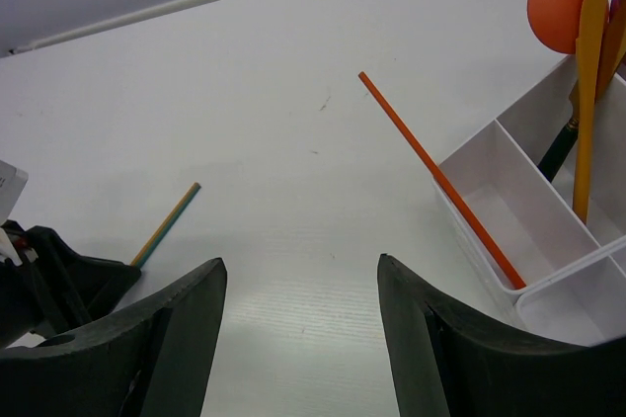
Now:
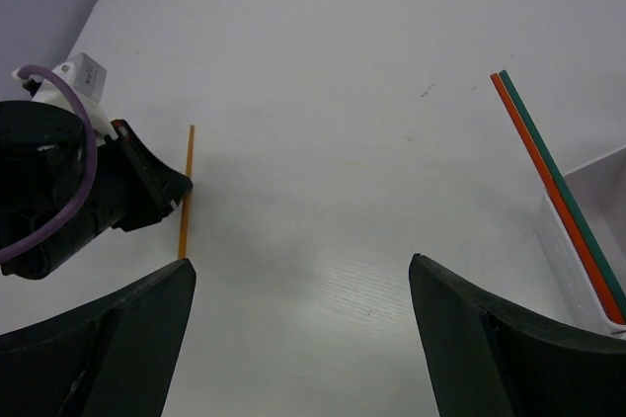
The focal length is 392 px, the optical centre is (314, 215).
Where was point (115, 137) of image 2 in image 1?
moved
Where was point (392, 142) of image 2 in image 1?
[300, 159]
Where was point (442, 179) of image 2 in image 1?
[351, 185]
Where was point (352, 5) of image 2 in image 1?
[245, 36]
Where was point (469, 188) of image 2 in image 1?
[376, 189]
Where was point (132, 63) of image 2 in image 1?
[39, 125]
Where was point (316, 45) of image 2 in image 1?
[217, 79]
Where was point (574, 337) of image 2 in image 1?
on the gripper
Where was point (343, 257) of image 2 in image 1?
[270, 279]
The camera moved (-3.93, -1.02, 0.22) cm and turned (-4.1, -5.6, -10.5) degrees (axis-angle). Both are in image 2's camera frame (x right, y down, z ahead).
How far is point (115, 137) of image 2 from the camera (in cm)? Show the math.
Same point in image 1: it moved, so can't triangulate
Depth by eye: about 33.9 cm
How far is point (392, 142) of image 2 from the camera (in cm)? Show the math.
Same point in image 1: (300, 159)
Lens distortion: small
Without the rotation = (300, 159) rotated by (4.1, 5.6, 10.5) degrees = (351, 132)
Parallax in x = 351 - 392 = -41 px
Pixels from centre = 351 - 314 = 37 px
Depth = (focal length * move right - pixels from centre * move ahead) / parallax = (392 * (-3.93) - 37 * 0.22) / (-41) = (-1540.56 - 8.14) / (-41) = -1548.7 / (-41) = 37.8 cm
